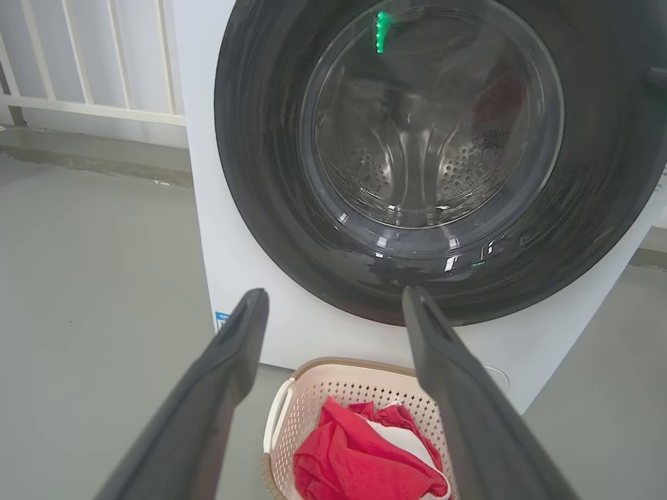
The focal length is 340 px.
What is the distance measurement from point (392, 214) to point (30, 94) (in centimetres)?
149.2

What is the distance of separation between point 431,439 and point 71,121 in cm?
159.3

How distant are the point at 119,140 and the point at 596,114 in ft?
4.877

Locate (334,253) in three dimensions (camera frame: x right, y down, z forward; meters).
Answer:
(0.002, 0.005, 0.439)

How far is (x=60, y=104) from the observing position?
116.7cm

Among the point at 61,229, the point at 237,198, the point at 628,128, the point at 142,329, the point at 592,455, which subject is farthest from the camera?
the point at 61,229

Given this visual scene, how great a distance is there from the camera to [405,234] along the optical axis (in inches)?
17.78

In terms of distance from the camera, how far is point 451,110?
0.358 metres

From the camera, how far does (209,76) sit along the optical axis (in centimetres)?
37.2

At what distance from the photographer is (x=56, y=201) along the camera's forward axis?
115.4 cm

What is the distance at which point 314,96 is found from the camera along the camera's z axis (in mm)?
365

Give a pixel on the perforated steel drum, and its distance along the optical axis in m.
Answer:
(418, 167), 0.409 m

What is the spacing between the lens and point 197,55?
361 millimetres

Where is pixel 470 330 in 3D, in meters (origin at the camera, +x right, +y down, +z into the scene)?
(0.197, 0.115, 0.487)

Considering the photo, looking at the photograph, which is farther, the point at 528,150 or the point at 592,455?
the point at 592,455

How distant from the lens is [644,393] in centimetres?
62.3

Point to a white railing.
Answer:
(78, 62)

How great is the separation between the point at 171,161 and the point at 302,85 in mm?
1020

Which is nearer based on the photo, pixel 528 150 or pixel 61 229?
pixel 528 150
